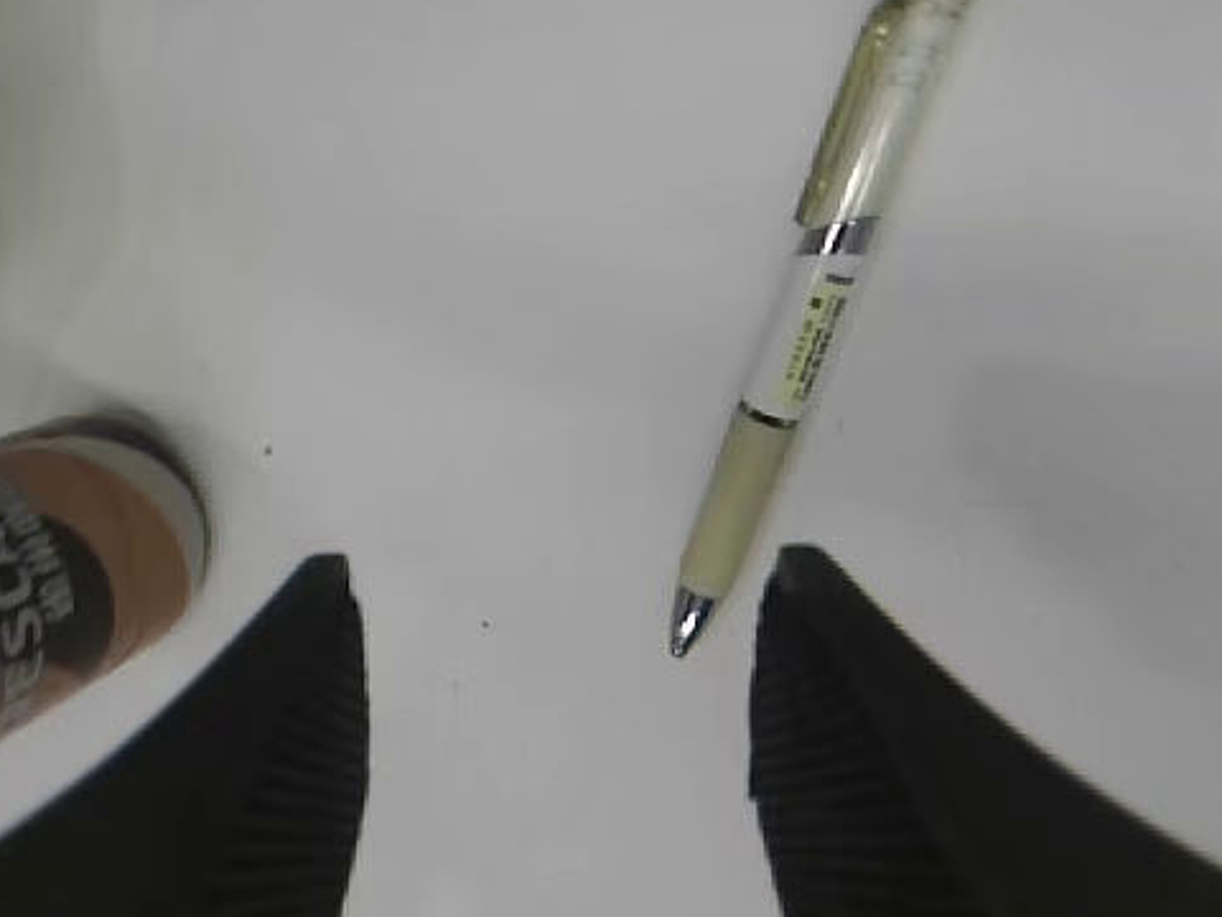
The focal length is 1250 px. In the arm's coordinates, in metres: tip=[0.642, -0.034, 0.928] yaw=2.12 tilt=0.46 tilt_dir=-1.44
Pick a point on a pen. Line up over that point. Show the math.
Pen: at (823, 281)
Spot straight below the gripper: (808, 315)
Error right in the image ≈ 0.003 m
Error up in the image ≈ 0.006 m
Image right, in the arm's axes = (cos(yaw), sin(yaw)) = (cos(2.12), sin(2.12)) = (-0.522, 0.853)
Image up, in the arm's axes = (-sin(yaw), cos(yaw)) = (-0.853, -0.522)
Move = error right × image right + error up × image up = 0.003 × (-0.522, 0.853) + 0.006 × (-0.853, -0.522) = (-0.007, -0.001) m
New position = tip + move = (0.642, -0.034) + (-0.007, -0.001) = (0.635, -0.035) m
Length of the move = √((-0.007)² + (-0.001)²) = 0.007 m
Lined up already (within 0.02 m)? 0.007 < 0.02, so yes
